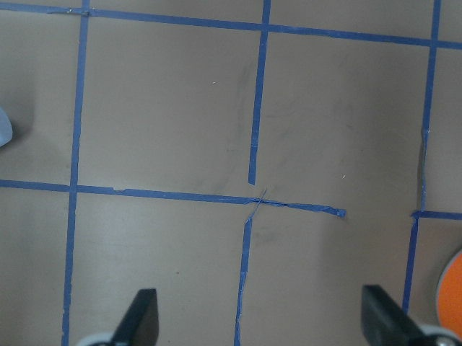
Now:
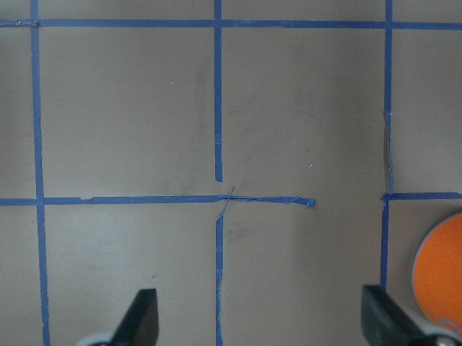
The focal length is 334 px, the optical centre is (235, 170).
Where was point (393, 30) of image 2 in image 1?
[438, 49]
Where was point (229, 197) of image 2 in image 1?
[260, 200]
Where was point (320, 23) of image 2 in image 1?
[366, 36]
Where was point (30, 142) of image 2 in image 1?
[69, 129]
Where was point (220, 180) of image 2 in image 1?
[253, 183]
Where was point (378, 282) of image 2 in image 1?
[400, 298]
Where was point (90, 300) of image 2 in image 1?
[113, 291]
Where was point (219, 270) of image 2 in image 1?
[243, 273]
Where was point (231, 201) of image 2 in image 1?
[261, 204]
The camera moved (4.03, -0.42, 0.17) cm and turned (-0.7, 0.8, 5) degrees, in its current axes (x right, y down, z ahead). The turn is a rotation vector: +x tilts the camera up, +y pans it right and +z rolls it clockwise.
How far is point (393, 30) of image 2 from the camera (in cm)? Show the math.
In image 1: (438, 49)
Lens distortion: small
With the camera's turn undone = (438, 49) rotated by (0.7, -0.8, -5) degrees = (421, 28)
Disparity in x = 421 - 393 = 28 px
Pixels from centre = 421 - 235 = 186 px
Depth = (focal length × move right - pixels from centre × move ahead) / disparity = (334 × 4.03 - 186 × 0.17) / 28 = (1346.02 - 31.62) / 28 = 1314.4 / 28 = 46.9 cm
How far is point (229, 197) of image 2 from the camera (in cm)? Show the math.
In image 1: (260, 200)
Lens distortion: small
With the camera's turn undone = (260, 200) rotated by (0.7, -0.8, -5) degrees = (258, 194)
Disparity in x = 258 - 229 = 29 px
Pixels from centre = 258 - 235 = 23 px
Depth = (focal length × move right - pixels from centre × move ahead) / disparity = (334 × 4.03 - 23 × 0.17) / 29 = (1346.02 - 3.91) / 29 = 1342.11 / 29 = 46.3 cm
